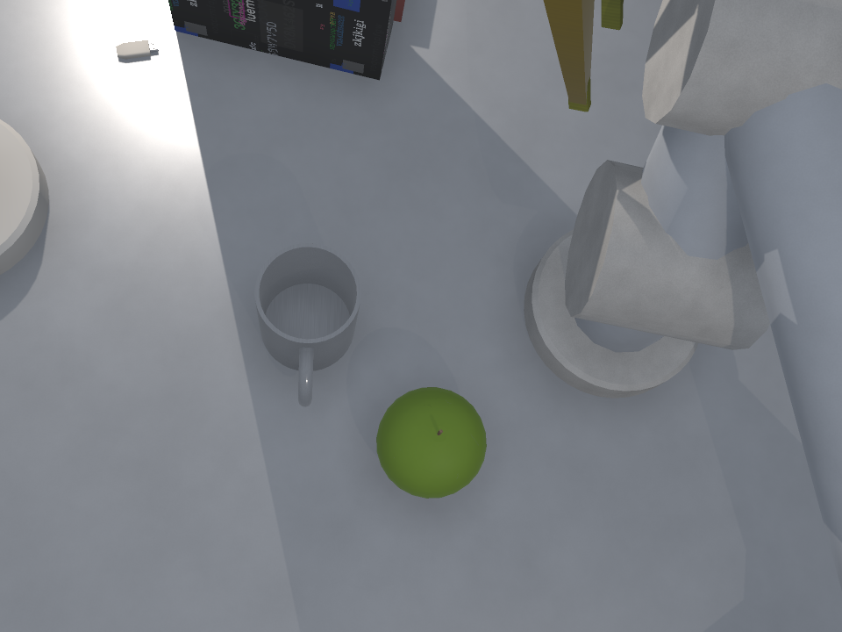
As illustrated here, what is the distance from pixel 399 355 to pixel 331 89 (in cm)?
24.4

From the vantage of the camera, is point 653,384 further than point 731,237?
Yes

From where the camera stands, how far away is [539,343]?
70.3 cm

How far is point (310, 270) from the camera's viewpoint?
26.85 inches

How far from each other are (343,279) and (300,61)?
0.226 m

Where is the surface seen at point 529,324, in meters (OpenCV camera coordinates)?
(0.087, 0.007, 0.714)

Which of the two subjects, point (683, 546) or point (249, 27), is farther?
point (249, 27)

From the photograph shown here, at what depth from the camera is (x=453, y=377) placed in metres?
0.707

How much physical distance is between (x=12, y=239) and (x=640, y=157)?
0.524 m

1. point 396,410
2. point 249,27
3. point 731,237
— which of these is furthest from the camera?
point 249,27

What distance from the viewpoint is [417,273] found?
0.729 meters

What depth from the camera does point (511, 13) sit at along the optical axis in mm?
816

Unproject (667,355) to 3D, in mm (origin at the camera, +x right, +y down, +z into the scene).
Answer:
(195, 31, 698)

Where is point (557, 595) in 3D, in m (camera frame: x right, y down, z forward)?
(0.103, 0.211, 0.668)

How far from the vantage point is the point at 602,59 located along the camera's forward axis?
0.814m

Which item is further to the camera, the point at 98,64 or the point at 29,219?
the point at 98,64

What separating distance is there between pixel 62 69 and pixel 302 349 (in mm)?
338

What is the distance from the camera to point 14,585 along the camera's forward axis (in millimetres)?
622

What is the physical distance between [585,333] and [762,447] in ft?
0.590

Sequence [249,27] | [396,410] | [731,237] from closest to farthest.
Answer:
1. [731,237]
2. [396,410]
3. [249,27]

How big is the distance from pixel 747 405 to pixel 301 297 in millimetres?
378

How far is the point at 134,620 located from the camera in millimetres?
626

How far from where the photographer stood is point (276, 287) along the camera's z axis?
68.7cm
